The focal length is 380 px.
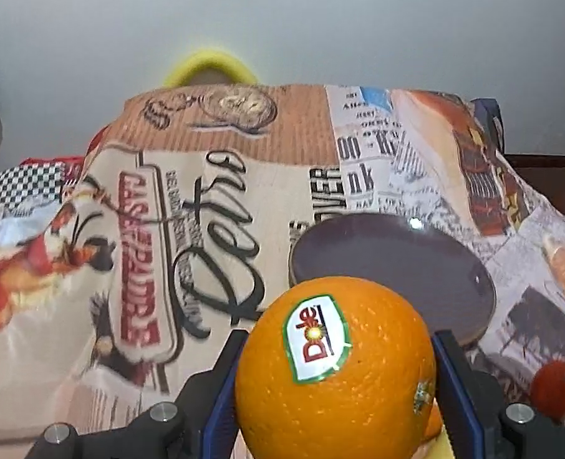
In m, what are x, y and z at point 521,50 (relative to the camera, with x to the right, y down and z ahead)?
(1.038, -0.827, 1.341)

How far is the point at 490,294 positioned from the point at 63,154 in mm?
1529

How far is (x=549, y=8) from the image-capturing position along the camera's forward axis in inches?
47.38

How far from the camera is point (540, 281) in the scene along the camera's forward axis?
33.8 centimetres

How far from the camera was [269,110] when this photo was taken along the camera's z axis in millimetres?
608

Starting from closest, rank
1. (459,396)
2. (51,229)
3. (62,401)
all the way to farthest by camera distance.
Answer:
(459,396)
(62,401)
(51,229)

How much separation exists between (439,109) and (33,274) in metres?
0.642

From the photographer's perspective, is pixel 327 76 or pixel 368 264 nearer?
pixel 368 264

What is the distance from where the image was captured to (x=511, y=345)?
0.941 ft

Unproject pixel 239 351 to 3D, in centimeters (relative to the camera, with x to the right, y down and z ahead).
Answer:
(-1.3, 3.5, 10.8)

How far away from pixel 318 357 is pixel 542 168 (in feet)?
7.335

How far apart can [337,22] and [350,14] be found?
0.057 meters

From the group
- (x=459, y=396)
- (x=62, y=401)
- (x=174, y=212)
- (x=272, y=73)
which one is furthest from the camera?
(x=272, y=73)

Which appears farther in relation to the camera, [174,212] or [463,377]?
[174,212]

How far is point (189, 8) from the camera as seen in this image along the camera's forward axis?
3.693 feet

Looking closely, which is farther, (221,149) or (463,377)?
(221,149)

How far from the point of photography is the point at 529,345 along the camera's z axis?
28.5cm

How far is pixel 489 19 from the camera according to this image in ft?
4.086

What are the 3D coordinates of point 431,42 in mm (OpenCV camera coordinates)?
(558, -746, 1300)

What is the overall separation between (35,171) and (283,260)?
26.90 inches

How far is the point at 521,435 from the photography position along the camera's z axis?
5.9 cm

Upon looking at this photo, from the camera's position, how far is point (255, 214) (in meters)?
0.436

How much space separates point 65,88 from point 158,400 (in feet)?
4.428
